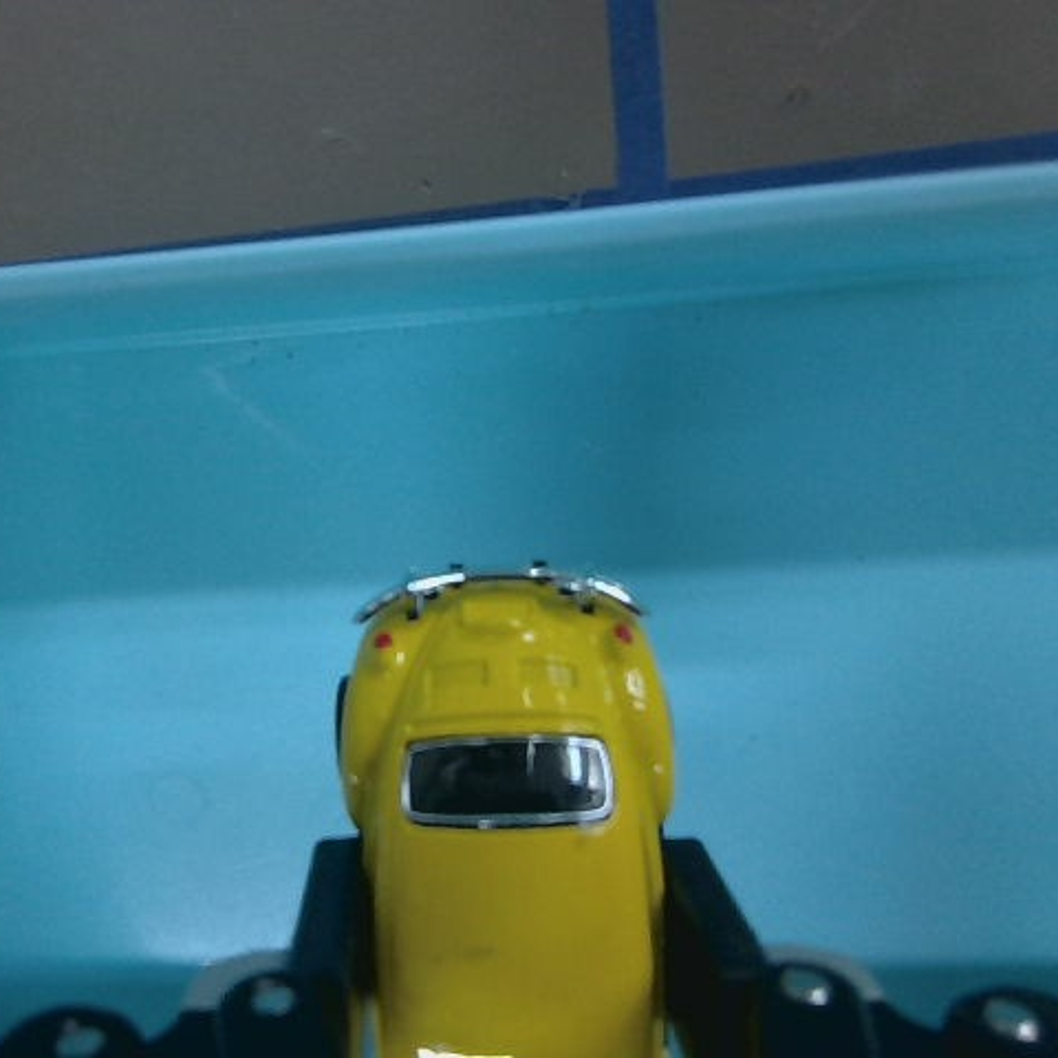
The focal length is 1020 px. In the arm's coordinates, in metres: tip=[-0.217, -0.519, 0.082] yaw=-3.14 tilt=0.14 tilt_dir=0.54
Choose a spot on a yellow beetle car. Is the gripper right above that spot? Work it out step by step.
Yellow beetle car: pixel (505, 836)
Spot straight below the gripper: (509, 905)
Error right in the image ~ 0.001 m
Error up in the image ~ 0.025 m
Image right, in the arm's axes = (cos(yaw), sin(yaw)) = (cos(-3.14), sin(-3.14)) = (-1.000, -0.002)
Image up, in the arm's axes = (-sin(yaw), cos(yaw)) = (0.002, -1.000)
Move = error right * image right + error up * image up = 0.001 * (-1.000, -0.002) + 0.025 * (0.002, -1.000) = (-0.001, -0.025) m
Goal = tip + move = (-0.217, -0.519) + (-0.001, -0.025) = (-0.218, -0.544) m
Length of the move = sqrt((-0.001)**2 + (-0.025)**2) = 0.025 m
Lined up (within 0.02 m)? 0.025 >= 0.02, so no
